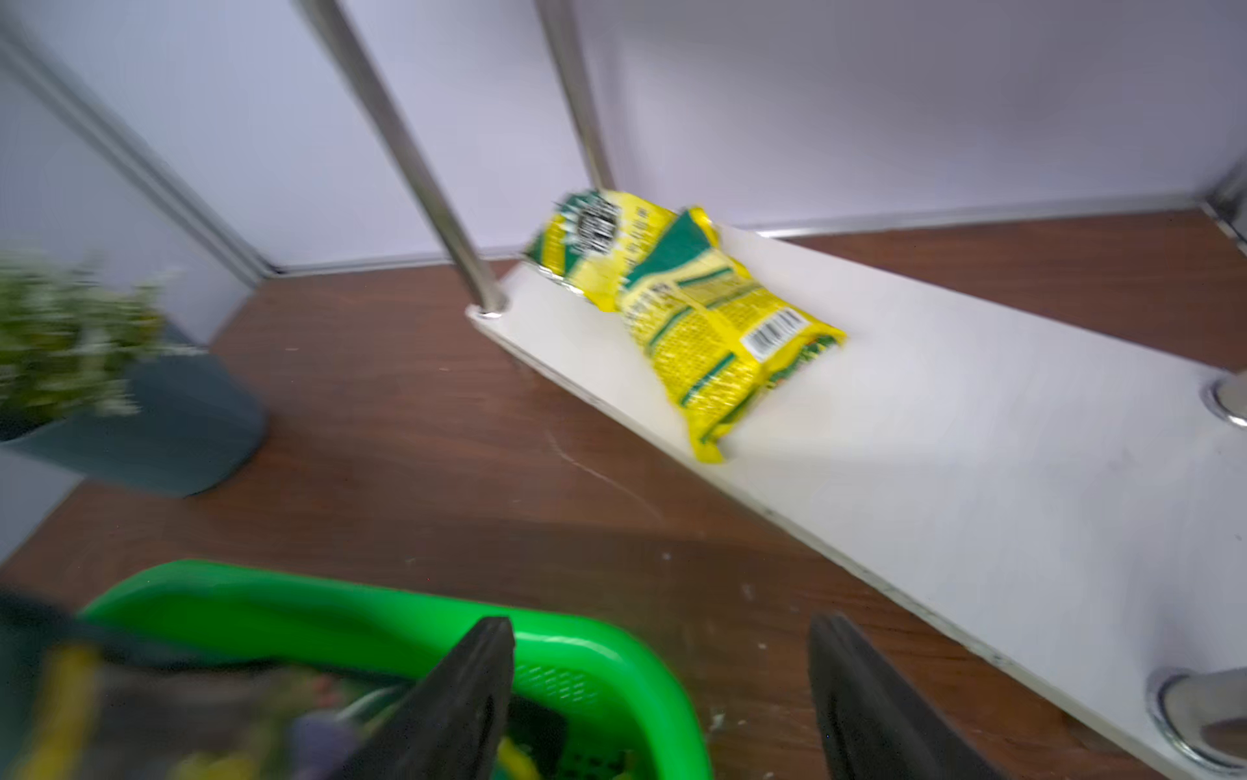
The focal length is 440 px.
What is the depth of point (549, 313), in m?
0.387
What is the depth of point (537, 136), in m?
0.432
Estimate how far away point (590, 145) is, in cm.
41.1
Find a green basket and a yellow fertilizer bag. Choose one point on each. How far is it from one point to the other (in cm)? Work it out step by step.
Green basket: at (249, 613), depth ~ 23.8 cm
Yellow fertilizer bag: at (604, 229), depth ~ 34.3 cm
Gap across the image ~ 29.8 cm
Depth gap = 34.3 - 23.8 = 10.5 cm
Total distance = sqrt(gap across the image**2 + depth gap**2) = sqrt(29.8**2 + 10.5**2) = 31.6 cm
